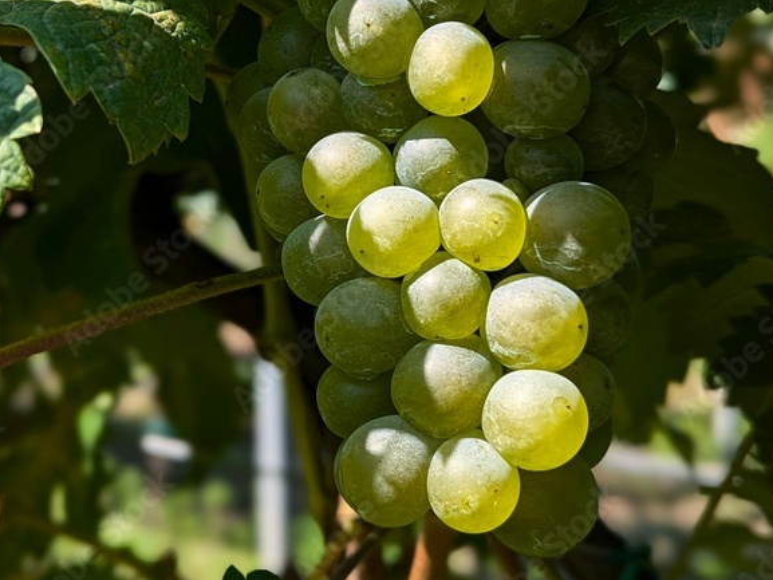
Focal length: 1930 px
how wide the single grape at <535, 419> is, in cm?
1.5 cm.
What is the depth value of the bunch of grapes, in cm?
29.0 cm.
Kindly provide the distance between the single grape at <535, 419> and the bunch of grapes at <457, 210>. Use cm.
3.3 cm.
